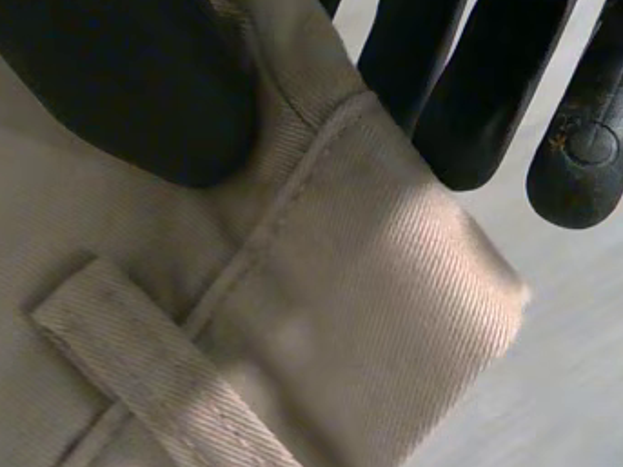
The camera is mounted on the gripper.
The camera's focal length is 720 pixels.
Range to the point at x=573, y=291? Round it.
14 inches
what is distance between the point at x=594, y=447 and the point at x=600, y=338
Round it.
2 inches
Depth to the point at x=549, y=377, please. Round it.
14 inches
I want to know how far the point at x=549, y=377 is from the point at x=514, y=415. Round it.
1 inch
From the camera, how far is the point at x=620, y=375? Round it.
14 inches
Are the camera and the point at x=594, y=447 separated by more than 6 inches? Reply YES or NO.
YES
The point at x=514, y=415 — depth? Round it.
14 inches
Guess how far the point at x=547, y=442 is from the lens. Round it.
14 inches
